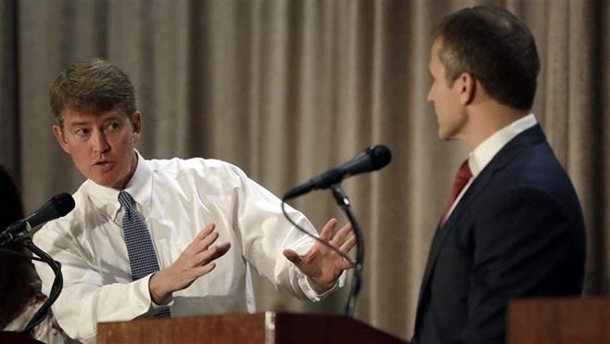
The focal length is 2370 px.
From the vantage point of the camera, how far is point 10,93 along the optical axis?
1056cm

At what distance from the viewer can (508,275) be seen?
5324 mm

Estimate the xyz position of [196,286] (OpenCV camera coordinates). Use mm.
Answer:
(-364, 384, 7922)

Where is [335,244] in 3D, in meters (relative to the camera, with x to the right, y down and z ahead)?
(0.09, 0.22, 7.07)

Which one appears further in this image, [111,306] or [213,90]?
[213,90]

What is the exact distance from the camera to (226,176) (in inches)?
323

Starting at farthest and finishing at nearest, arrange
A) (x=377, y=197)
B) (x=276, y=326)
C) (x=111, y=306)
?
(x=377, y=197), (x=111, y=306), (x=276, y=326)

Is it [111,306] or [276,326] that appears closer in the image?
[276,326]

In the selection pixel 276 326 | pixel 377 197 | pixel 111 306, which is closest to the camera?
pixel 276 326

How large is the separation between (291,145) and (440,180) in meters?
0.84

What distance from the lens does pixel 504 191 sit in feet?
18.0

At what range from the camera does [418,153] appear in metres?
8.95

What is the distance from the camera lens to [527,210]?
539 centimetres

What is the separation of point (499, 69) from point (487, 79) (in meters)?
0.04

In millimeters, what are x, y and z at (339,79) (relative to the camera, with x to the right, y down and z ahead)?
(136, -363, 9289)

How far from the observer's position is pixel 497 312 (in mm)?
5316

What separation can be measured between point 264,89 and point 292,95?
0.54ft

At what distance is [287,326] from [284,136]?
14.5 feet

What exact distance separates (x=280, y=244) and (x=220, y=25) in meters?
2.18

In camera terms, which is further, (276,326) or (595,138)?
(595,138)

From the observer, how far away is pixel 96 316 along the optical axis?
300 inches

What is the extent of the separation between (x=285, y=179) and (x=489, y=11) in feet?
11.9

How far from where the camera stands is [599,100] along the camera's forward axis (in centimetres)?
820
